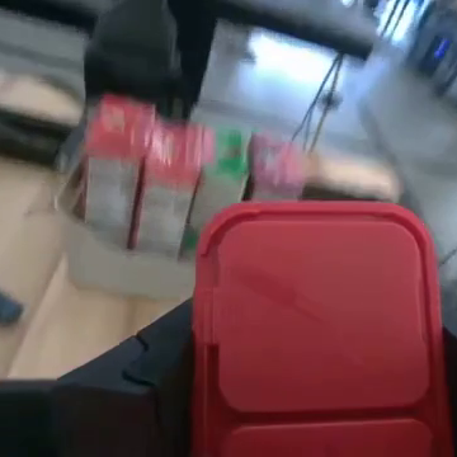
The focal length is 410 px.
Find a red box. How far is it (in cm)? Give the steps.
Position in the image: (320, 362)
Endpoints: (193, 329), (441, 329)
Size in pixels = 441 - 193 = 248 px
Physical size ≈ 4.7 cm
Depth = focal length × physical size / size in pixels = 410 × 4.7 / 248 = 7.8 cm
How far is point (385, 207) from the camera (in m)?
0.08
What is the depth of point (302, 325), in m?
0.07
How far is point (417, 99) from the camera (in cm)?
398.3
